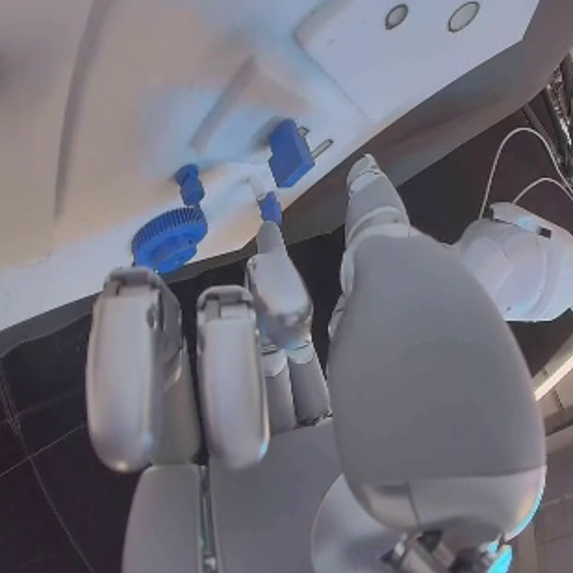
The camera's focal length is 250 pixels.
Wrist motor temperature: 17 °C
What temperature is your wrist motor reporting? My wrist motor is reporting 17 °C.
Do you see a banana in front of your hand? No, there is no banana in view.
depth from camera for the blue gear at pixel 173,238 I'd estimate 0.175m.
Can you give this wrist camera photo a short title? Robot hand near blue parts
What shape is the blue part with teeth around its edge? It is round, like a disc.
